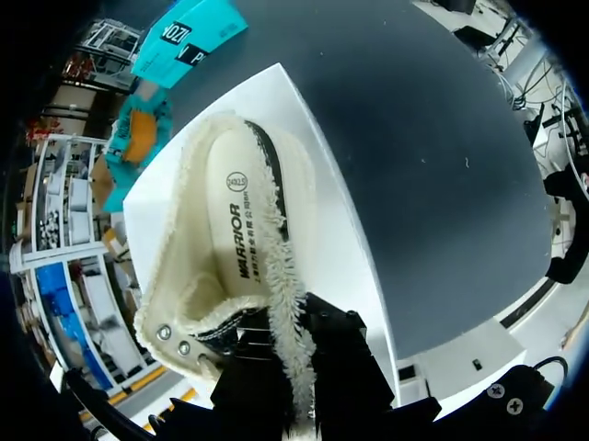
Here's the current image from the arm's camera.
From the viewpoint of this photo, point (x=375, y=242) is 23.8 cm away.
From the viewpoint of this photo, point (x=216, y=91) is 30.5 cm away.
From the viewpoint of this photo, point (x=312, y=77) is 24.7 cm away.
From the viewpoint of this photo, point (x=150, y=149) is 117.5 cm away.
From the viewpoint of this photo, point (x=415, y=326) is 22.4 cm away.
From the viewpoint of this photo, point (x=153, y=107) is 112.0 cm away.
